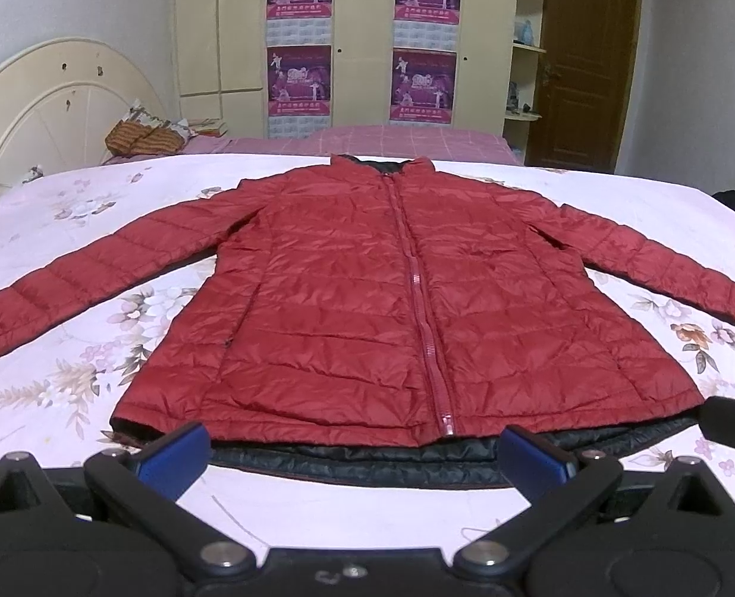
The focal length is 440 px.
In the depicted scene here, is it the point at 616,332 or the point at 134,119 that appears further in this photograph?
the point at 134,119

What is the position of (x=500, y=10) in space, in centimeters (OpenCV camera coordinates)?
(77.6, -170.1, 215.2)

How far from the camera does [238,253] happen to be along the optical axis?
0.52 meters

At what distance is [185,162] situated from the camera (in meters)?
0.86

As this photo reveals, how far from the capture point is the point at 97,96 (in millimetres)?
1534

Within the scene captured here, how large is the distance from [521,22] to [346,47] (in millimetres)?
1240

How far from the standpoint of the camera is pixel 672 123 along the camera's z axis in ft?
7.88

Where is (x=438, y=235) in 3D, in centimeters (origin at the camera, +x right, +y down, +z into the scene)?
(9.2, -8.3, 57.7)

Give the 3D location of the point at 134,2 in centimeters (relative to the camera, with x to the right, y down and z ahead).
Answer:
(-116.5, -153.5, 168.0)

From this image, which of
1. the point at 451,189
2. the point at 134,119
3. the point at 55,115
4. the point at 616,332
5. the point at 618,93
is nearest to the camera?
the point at 616,332

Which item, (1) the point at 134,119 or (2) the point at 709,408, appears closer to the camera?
(2) the point at 709,408

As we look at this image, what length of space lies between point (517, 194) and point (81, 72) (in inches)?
68.93

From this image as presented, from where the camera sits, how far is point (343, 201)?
0.67 metres

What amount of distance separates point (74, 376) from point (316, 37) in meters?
2.49

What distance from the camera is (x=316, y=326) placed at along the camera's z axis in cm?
40.8

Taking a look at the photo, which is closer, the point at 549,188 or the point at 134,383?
the point at 134,383

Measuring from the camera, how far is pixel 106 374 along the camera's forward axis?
0.36 meters

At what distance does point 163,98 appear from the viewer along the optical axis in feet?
7.14

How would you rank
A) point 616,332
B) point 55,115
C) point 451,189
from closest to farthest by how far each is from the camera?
point 616,332, point 451,189, point 55,115

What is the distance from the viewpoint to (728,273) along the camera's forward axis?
0.57 metres

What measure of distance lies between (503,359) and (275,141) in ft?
6.46

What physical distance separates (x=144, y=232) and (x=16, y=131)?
1.12 meters

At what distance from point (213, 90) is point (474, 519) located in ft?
9.08
